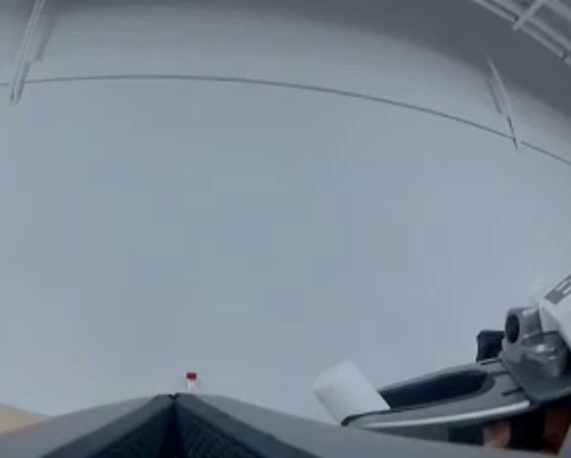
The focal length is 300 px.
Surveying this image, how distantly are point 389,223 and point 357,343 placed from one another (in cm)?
49.0

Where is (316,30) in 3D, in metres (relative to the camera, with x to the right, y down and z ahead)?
(0.228, -1.088, 1.579)

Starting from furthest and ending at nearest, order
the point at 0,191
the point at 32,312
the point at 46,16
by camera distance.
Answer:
the point at 46,16, the point at 0,191, the point at 32,312

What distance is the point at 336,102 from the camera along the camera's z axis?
1377 mm

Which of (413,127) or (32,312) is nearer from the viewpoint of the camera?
(32,312)

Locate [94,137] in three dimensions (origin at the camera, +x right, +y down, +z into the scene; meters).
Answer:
(-0.735, -0.388, 1.005)

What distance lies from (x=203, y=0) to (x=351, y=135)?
113.6cm

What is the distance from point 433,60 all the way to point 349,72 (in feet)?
2.287

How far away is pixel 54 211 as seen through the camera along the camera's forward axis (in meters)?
0.875

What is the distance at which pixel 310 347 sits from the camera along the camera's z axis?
1.011 metres

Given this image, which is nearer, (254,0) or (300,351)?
(300,351)

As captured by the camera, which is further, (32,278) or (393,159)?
(393,159)

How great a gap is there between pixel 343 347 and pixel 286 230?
0.461m

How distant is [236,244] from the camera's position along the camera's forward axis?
3.416 feet

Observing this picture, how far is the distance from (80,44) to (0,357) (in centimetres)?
154.7

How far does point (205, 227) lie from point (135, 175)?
0.334 metres

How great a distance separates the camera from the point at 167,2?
139.6 centimetres

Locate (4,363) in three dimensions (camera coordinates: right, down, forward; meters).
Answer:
(-0.934, 0.478, 0.664)

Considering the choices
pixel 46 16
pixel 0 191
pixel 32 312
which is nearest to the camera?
pixel 32 312

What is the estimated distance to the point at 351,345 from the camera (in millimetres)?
1060

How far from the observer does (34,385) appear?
2.241 feet

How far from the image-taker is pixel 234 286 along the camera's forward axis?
99.5cm

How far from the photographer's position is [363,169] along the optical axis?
1300mm
